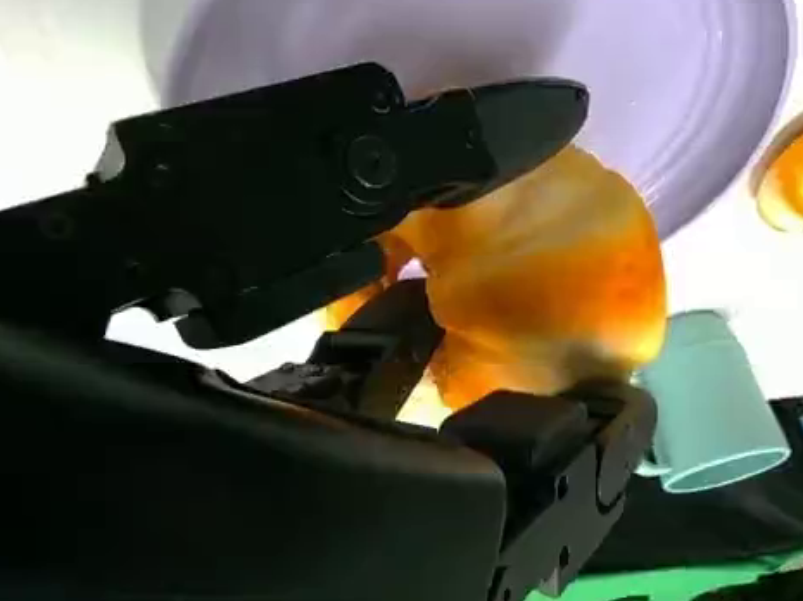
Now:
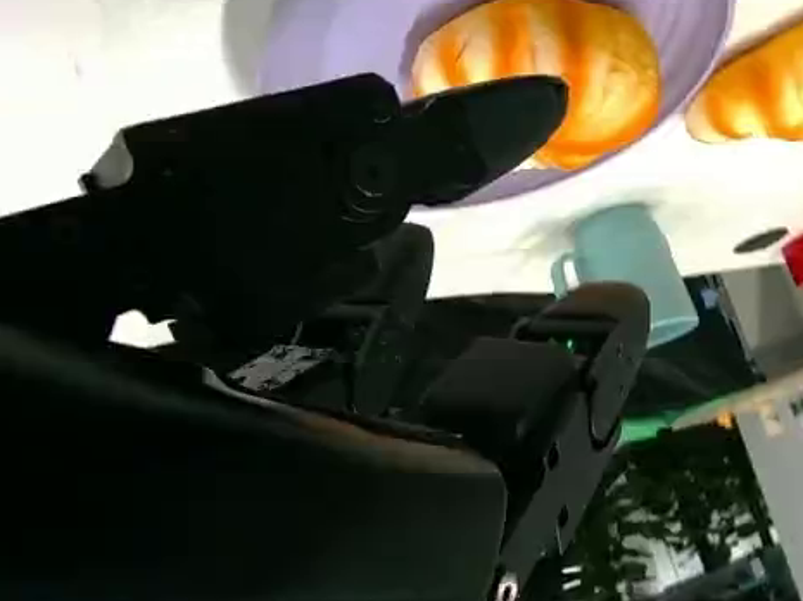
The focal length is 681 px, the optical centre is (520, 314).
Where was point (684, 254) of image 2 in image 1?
[772, 374]
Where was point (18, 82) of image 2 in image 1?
out of view
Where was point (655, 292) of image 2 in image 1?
[736, 417]
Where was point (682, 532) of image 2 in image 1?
out of view
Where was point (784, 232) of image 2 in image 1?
out of view
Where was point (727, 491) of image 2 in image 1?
out of view
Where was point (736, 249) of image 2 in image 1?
out of view
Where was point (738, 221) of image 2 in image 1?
out of view
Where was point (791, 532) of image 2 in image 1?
out of view
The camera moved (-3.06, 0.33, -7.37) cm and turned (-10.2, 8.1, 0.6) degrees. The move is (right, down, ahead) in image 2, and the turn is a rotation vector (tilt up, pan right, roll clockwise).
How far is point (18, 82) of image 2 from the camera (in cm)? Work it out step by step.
In image 1: out of view, so can't triangulate
Estimated depth ≈ 23.7 cm
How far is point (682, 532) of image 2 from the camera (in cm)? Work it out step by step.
In image 1: out of view, so can't triangulate
Estimated depth ≈ 412.5 cm
